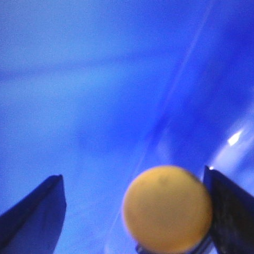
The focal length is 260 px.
sideways offset the yellow button near (166, 208) vs gripper
Report lengths in centimetres.
=> About 1.2 cm to the right.
